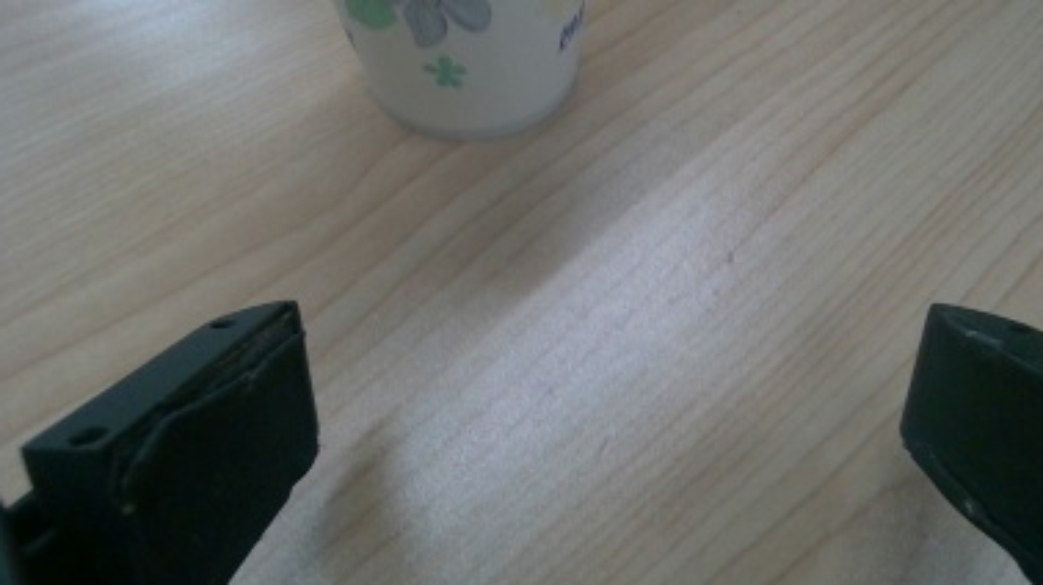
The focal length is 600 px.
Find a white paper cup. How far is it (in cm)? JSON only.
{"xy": [467, 62], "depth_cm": 12.0}
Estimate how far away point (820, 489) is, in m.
0.106
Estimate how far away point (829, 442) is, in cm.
11.0
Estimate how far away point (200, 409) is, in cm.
6.4
